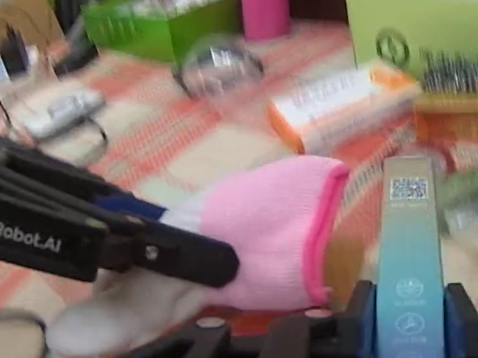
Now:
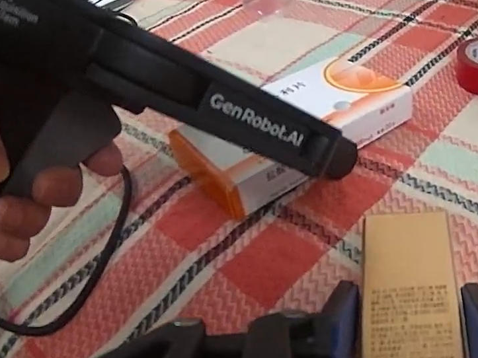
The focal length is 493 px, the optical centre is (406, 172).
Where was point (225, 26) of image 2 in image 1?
[181, 136]
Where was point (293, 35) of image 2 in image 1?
[240, 147]
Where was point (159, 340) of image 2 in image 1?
on the gripper
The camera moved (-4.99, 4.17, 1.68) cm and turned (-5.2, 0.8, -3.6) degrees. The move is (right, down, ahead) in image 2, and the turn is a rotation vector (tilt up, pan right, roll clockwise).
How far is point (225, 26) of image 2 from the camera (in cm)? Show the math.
In image 1: (181, 136)
Lens distortion: too large to triangulate
Depth by eye ≈ 37.6 cm
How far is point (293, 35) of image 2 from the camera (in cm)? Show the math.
In image 1: (240, 147)
Lens distortion: too large to triangulate
Depth by eye ≈ 35.8 cm
